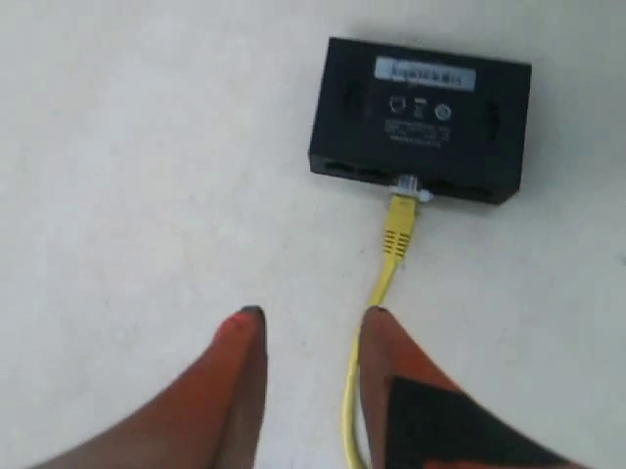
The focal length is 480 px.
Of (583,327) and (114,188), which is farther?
(114,188)

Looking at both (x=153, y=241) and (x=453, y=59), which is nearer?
(x=453, y=59)

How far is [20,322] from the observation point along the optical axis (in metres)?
0.202

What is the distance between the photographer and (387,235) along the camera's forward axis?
0.191m

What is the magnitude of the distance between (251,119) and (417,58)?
7.6 centimetres

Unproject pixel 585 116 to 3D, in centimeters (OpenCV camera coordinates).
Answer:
(11.6, -4.1, 20.5)

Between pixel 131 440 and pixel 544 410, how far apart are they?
0.169 metres

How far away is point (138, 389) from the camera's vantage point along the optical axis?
7.59 inches

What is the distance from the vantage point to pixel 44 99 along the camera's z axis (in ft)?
0.733

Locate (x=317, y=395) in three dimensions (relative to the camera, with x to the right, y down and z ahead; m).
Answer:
(0.002, 0.071, 0.188)

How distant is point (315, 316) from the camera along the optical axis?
0.195 metres

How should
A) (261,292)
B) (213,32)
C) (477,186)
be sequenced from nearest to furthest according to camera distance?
(477,186), (261,292), (213,32)

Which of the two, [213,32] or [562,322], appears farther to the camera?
[213,32]

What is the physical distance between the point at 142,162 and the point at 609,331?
0.666ft

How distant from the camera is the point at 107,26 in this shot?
23.0cm

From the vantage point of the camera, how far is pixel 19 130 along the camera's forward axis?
22.1 cm

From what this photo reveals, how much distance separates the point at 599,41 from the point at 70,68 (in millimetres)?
238

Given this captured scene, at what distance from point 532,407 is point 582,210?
0.263 ft

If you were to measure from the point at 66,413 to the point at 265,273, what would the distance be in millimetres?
95

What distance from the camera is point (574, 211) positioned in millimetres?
197

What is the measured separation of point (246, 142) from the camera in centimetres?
21.3

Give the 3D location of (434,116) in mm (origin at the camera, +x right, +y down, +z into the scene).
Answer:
(45, -35, 175)

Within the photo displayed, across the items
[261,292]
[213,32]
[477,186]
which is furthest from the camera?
[213,32]
